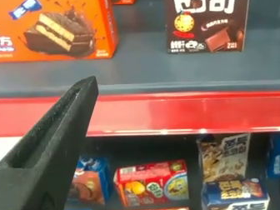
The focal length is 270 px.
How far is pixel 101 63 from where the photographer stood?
324 millimetres

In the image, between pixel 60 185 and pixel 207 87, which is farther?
pixel 207 87

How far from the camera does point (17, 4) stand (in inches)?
12.00

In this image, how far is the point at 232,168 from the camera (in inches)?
24.06

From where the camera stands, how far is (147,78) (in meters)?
0.29

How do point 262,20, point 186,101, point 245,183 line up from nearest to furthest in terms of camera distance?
point 186,101 → point 262,20 → point 245,183

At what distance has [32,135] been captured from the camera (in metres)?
0.09

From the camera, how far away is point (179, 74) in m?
0.28

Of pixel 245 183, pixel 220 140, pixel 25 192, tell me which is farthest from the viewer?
pixel 220 140

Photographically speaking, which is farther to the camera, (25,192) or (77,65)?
(77,65)

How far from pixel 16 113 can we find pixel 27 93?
23mm

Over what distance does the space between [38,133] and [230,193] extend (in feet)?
1.40

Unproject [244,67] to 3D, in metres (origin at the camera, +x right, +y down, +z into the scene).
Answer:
(0.115, -0.041, 0.282)

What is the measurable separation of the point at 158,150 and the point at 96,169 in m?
0.15

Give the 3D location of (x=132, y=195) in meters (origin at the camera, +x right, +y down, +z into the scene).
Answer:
(-0.013, 0.201, 0.615)

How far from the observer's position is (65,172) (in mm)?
96

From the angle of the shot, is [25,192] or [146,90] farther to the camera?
[146,90]

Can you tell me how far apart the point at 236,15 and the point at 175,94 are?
0.11m

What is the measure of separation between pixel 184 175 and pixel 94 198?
219mm

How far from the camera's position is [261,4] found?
1.401 feet

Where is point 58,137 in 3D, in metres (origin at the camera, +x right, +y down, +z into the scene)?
(-0.025, 0.010, 0.091)

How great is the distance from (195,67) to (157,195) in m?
0.40

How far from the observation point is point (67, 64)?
0.34 meters
